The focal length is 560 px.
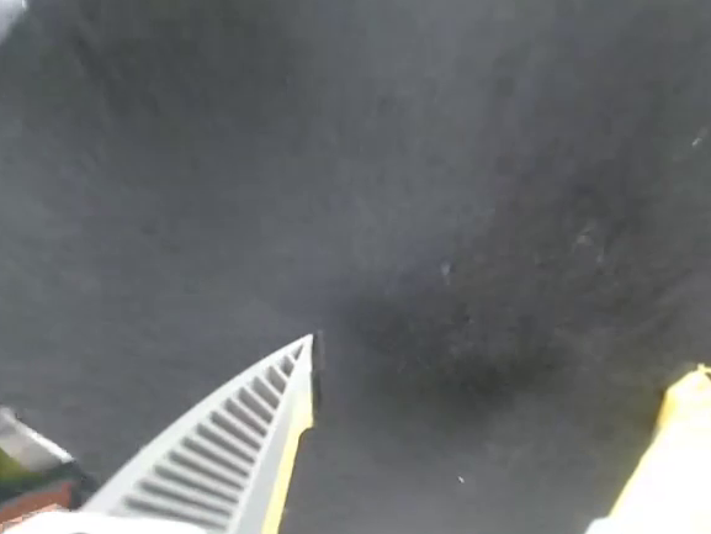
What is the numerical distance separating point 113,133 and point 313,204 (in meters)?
0.05

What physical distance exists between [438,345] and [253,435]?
65mm

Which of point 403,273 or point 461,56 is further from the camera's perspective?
point 403,273

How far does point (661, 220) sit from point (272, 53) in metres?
0.09

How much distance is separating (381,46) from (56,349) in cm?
12.3

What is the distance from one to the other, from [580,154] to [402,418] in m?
0.09

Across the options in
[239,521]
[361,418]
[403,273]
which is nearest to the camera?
[239,521]

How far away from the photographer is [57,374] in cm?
16.4

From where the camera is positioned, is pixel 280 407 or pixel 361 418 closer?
pixel 280 407

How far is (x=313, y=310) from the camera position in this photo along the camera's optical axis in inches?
5.67

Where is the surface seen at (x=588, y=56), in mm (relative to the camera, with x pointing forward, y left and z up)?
(106, -43, 39)

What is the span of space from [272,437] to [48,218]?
0.280ft

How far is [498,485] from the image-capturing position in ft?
0.57

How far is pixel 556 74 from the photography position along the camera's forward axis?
4.26 inches

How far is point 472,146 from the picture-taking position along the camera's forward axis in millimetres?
117

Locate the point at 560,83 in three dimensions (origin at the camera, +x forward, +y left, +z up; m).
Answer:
(0.109, -0.039, 0.035)

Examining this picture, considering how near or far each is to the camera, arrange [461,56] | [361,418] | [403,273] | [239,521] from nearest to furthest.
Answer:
[239,521]
[461,56]
[403,273]
[361,418]

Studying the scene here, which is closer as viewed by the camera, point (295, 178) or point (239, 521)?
point (239, 521)

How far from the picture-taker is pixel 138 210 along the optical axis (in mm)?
134

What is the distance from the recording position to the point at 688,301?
13.6 cm

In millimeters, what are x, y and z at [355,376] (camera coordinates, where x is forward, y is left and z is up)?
(153, 0, -30)

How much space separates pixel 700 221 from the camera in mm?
126

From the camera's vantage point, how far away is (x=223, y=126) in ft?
0.39
